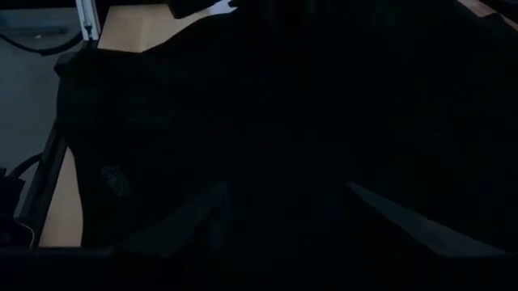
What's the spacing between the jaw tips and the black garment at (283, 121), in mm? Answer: I'd put it at 160 mm.
